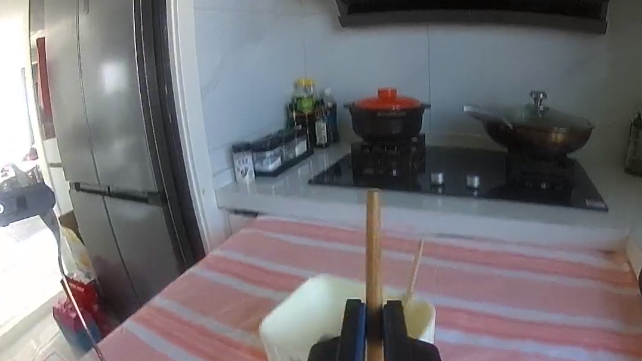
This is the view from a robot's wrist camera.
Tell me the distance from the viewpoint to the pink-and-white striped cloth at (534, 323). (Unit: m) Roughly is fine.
0.50 meters
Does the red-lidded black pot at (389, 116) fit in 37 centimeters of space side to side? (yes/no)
Yes
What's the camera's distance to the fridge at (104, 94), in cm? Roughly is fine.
92 centimeters
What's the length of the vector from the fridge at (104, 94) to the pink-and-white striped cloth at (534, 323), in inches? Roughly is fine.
52 inches
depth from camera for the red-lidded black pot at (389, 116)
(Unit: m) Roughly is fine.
0.96 meters
